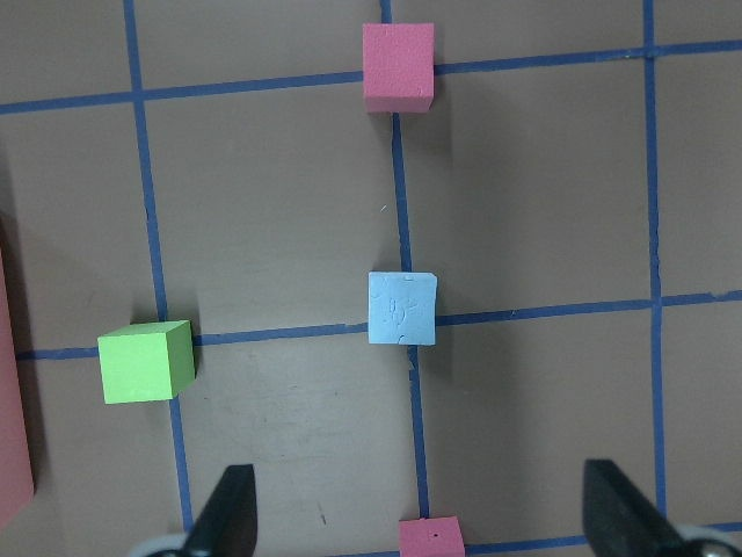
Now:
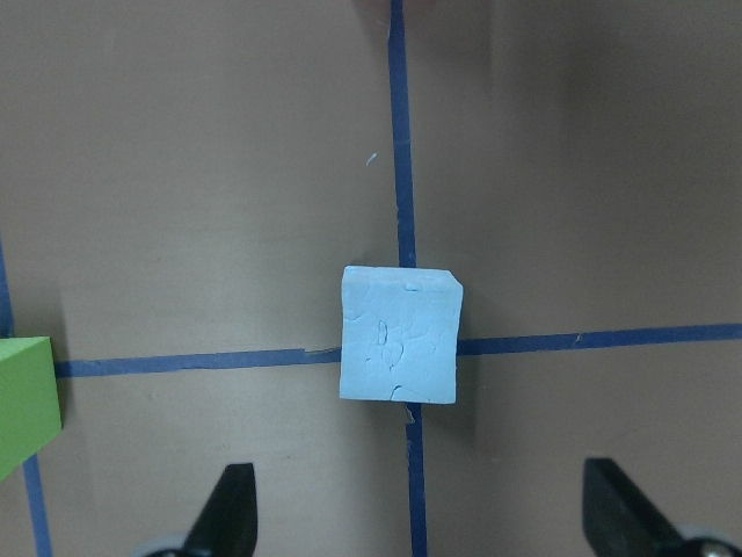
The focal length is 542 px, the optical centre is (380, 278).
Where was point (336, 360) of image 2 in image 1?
[365, 329]
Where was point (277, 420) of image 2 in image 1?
[329, 374]
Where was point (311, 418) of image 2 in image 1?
[351, 372]
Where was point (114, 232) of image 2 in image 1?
[225, 251]
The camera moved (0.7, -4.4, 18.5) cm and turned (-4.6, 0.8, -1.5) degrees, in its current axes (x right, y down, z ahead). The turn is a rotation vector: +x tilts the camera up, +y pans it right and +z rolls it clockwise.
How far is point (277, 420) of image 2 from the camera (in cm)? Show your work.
Same point in image 1: (329, 374)
Lens distortion: small
Without the rotation = (329, 374) rotated by (4.6, -0.8, 1.5) degrees = (320, 328)
Shift in y = 328 - 420 = -92 px
Pixels from centre = 328 - 278 = 50 px
Depth = (focal length * move down - pixels from centre * move ahead) / shift = (542 * (-4.4) - 50 * 18.5) / (-92) = (-2384.8 - 925) / (-92) = -3309.8 / (-92) = 36.0 cm
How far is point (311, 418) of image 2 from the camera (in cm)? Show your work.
Same point in image 1: (351, 372)
Lens distortion: small
Without the rotation = (351, 372) rotated by (4.6, -0.8, 1.5) degrees = (342, 327)
Shift in y = 327 - 418 = -91 px
Pixels from centre = 327 - 278 = 49 px
Depth = (focal length * move down - pixels from centre * move ahead) / shift = (542 * (-4.4) - 49 * 18.5) / (-91) = (-2384.8 - 906.5) / (-91) = -3291.3 / (-91) = 36.2 cm
